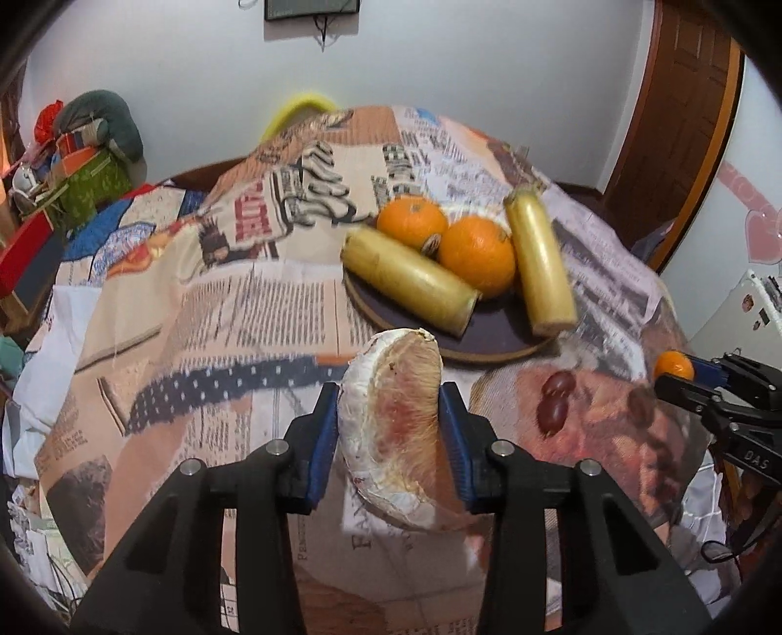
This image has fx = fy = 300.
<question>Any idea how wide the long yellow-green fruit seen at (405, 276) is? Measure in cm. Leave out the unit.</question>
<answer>4</answer>
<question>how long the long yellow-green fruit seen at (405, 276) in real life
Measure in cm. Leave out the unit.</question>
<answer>10</answer>
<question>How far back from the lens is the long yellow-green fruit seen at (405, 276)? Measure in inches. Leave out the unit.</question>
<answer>8</answer>
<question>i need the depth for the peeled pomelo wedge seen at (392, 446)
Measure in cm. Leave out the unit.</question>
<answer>11</answer>
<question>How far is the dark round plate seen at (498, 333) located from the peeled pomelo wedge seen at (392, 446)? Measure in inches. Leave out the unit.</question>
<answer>5</answer>
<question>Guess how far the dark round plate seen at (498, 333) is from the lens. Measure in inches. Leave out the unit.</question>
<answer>8</answer>
